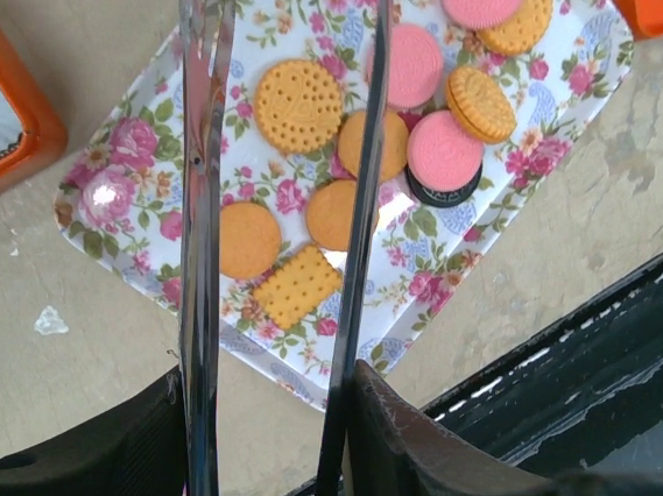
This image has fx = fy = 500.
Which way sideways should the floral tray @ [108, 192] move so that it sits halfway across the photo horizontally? right
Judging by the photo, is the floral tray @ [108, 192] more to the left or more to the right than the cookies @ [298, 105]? left
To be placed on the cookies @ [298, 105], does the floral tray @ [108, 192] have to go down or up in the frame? up
